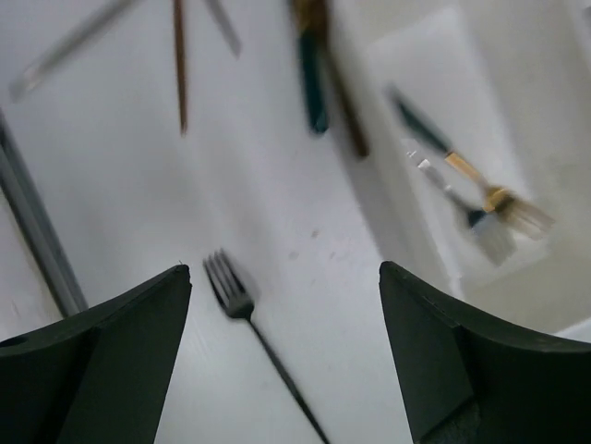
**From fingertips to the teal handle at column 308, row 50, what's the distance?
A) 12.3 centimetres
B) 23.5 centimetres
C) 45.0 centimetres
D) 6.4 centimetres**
B)

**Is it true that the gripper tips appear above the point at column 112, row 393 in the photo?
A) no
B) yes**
B)

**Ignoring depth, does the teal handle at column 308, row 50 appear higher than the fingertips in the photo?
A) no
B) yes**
B)

